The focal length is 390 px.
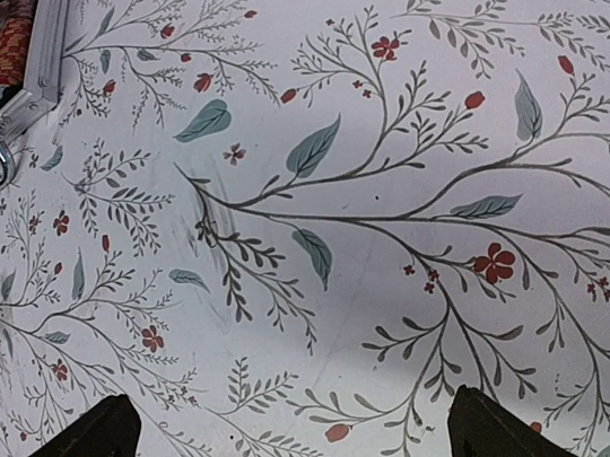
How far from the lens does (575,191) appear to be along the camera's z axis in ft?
0.427

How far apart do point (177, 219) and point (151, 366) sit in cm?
7.8

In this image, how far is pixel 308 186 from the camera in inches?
6.52

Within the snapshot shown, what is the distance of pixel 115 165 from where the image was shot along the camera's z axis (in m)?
0.205

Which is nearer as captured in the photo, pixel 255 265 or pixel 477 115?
pixel 477 115

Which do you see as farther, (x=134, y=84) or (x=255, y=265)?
(x=134, y=84)

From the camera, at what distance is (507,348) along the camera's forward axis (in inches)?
5.18

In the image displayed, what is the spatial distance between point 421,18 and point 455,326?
138 mm

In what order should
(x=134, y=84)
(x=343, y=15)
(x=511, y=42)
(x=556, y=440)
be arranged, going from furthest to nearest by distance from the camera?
1. (x=134, y=84)
2. (x=343, y=15)
3. (x=511, y=42)
4. (x=556, y=440)

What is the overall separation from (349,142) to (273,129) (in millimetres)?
37

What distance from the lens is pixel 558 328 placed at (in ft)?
0.413

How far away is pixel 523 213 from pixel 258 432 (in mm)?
147

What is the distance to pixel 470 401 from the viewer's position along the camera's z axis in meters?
0.091

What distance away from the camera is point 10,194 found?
243mm

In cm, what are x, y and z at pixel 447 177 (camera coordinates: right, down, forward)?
(5.8, -2.0, 14.8)

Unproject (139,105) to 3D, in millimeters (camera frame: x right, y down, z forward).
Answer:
(-97, -73, 205)

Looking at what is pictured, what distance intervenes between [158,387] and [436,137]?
178 millimetres

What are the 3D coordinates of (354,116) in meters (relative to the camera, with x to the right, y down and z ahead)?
(0.022, -0.049, 0.163)

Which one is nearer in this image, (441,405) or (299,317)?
(441,405)

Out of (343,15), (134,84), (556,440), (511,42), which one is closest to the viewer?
(556,440)

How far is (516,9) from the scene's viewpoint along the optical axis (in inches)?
5.69

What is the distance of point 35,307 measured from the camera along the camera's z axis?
21.6cm
